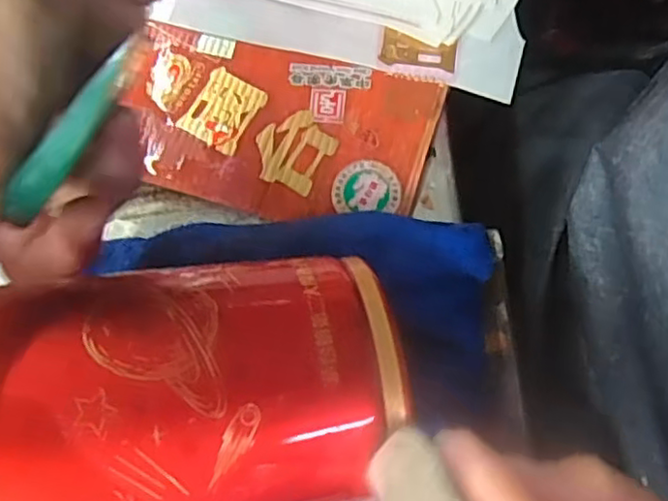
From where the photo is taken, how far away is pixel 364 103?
274 millimetres

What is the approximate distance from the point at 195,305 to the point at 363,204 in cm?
11.2

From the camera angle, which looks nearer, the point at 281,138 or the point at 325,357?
the point at 325,357

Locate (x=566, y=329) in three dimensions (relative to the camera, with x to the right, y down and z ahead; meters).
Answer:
(0.109, 0.037, 0.296)

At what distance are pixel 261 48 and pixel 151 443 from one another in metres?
0.183

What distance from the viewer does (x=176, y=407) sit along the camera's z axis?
6.12 inches

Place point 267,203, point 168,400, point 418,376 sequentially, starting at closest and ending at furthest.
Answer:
1. point 168,400
2. point 418,376
3. point 267,203

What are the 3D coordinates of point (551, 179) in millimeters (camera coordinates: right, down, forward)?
(114, -37, 334)

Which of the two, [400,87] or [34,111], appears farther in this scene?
[400,87]

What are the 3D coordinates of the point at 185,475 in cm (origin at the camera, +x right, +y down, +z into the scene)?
(-3.4, 5.2, 15.5)

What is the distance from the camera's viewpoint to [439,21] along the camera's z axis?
0.274 metres

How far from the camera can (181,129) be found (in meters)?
0.279

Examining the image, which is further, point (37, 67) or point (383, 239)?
point (383, 239)

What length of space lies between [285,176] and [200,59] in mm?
63

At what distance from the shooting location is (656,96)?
0.243 meters

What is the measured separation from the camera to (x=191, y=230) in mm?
263

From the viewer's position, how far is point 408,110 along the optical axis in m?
0.272

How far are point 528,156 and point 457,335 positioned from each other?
6.38 inches

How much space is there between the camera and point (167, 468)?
0.505 feet

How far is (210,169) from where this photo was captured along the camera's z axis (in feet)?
0.903

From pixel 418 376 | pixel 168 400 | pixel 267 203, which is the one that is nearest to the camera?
pixel 168 400

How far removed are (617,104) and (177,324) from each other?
27.5cm

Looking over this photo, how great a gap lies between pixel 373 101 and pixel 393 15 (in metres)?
0.038
